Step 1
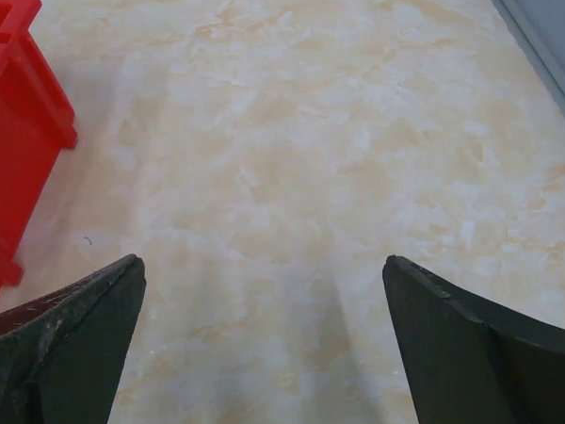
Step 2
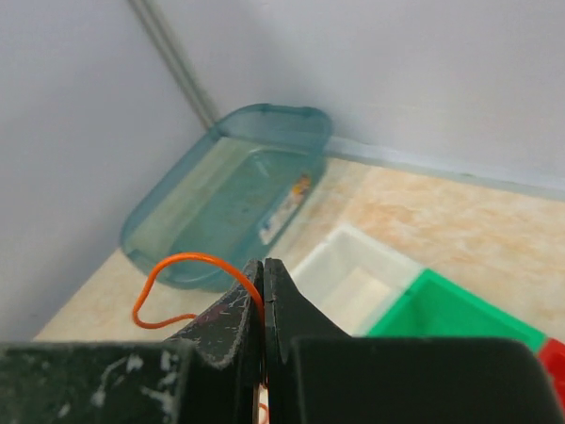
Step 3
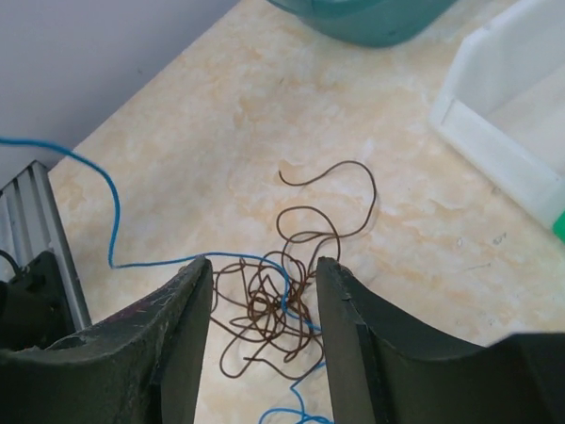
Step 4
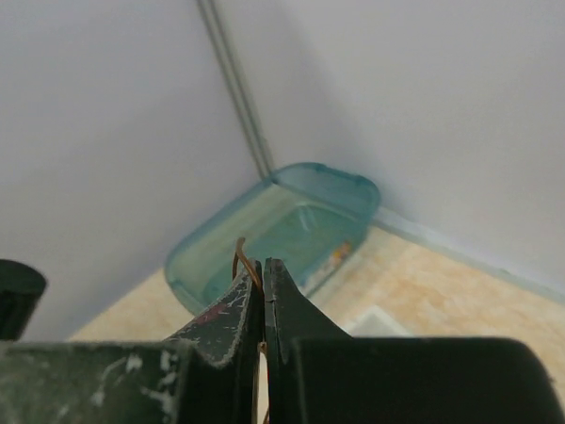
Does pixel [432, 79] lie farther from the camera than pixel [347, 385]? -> Yep.
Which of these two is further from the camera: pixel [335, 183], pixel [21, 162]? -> Pixel [335, 183].
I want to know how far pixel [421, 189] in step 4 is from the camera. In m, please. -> 0.654 metres.
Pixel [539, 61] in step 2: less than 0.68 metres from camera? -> Yep.
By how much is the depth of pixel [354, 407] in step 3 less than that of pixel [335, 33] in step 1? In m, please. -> 0.223 metres.
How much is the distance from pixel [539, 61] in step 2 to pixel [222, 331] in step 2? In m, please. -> 0.485 metres.
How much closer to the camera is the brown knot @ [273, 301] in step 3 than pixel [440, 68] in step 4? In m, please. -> 0.182 metres.
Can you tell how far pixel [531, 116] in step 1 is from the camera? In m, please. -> 0.277 metres.
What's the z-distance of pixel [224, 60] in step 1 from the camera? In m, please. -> 0.294 metres.
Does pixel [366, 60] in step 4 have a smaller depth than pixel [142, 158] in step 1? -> Nope.
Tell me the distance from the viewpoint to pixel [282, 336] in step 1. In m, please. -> 0.198 metres.
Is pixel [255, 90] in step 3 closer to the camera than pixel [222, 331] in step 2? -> Nope.
